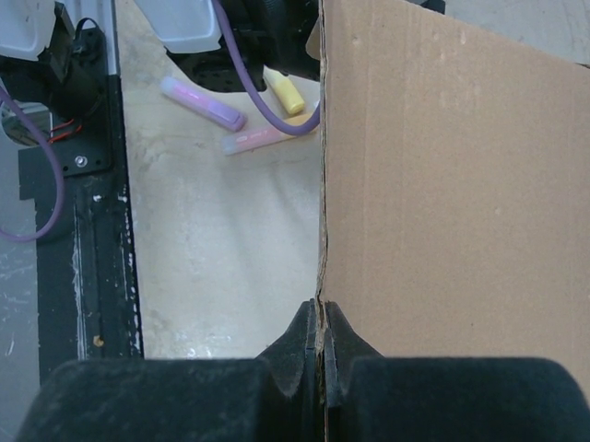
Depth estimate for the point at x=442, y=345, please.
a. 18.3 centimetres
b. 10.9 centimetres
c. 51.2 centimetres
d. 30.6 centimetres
a
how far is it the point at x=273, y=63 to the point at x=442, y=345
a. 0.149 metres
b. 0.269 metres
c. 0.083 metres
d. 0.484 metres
b
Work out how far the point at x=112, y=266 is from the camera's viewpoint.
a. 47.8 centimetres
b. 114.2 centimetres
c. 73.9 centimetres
a
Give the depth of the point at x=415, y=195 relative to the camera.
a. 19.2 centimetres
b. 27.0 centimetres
a
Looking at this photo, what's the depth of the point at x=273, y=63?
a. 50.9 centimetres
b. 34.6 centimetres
b
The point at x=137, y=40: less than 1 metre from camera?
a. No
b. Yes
b
